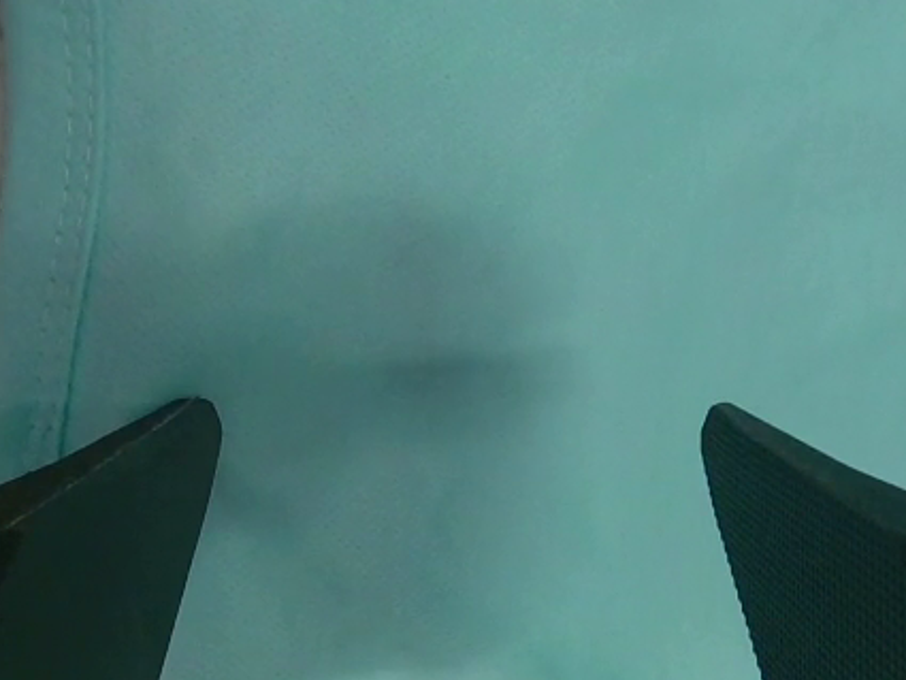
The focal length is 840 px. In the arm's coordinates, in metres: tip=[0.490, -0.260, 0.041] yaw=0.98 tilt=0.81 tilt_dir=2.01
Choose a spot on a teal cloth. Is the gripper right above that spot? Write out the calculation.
Teal cloth: pixel (465, 139)
Going straight down, the gripper lands at: (403, 389)
Gap right in the picture ≈ 0.013 m
Gap up in the picture ≈ 0.049 m
Picture right, in the arm's axes = (cos(yaw), sin(yaw)) = (cos(0.98), sin(0.98)) = (0.557, 0.830)
Picture up, in the arm's axes = (-sin(yaw), cos(yaw)) = (-0.830, 0.557)
Move = gap right × picture right + gap up × picture up = 0.013 × (0.557, 0.830) + 0.049 × (-0.830, 0.557) = (-0.033, 0.038) m
Target = tip + move = (0.490, -0.260) + (-0.033, 0.038) = (0.457, -0.222) m
Distance to move = √((-0.033)² + 0.038²) = 0.050 m
Lined up (within 0.02 m)? 0.050 ≥ 0.02, so no
